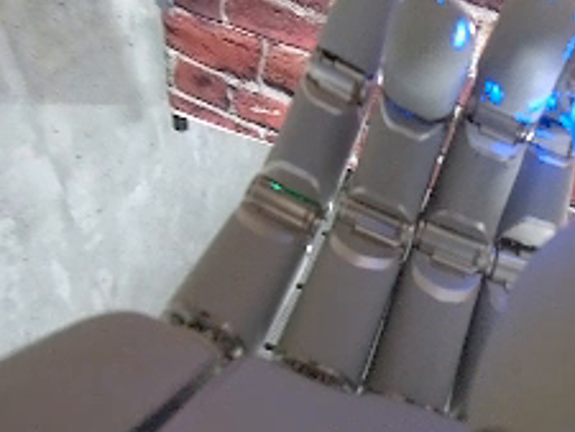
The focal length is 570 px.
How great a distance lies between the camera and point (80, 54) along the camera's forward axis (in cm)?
83.0

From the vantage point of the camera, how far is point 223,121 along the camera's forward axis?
36.46 inches

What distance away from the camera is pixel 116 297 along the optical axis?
106.1 centimetres

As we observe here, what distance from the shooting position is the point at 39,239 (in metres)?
0.866

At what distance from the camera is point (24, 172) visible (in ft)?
2.645

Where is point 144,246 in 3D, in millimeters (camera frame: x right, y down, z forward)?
(-227, 53, 1089)

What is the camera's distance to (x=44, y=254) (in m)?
0.883

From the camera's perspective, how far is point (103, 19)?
0.842 m

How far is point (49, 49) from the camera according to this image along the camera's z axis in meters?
0.784

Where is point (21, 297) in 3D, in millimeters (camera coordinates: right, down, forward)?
(-327, 104, 869)

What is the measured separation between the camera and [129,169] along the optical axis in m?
0.988
